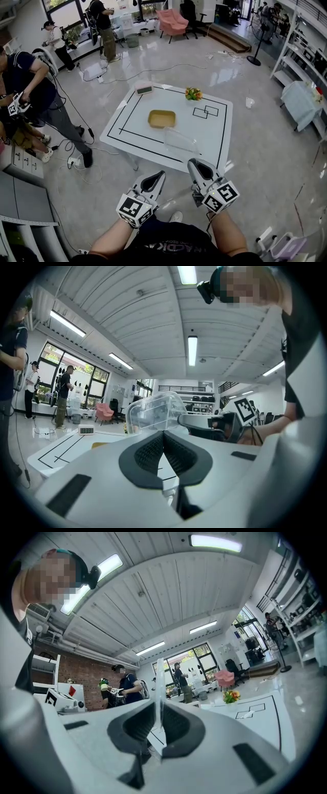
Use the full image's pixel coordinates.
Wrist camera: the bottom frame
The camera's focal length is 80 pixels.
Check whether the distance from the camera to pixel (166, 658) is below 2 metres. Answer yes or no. No
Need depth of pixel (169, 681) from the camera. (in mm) The depth is 3969 millimetres.
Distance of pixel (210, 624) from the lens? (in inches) Depth: 94.1 inches.
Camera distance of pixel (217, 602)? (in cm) I'd estimate 184.0 centimetres.
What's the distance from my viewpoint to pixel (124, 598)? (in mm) Maybe 1231 millimetres.
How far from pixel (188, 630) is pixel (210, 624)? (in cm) It's about 91.0 centimetres.
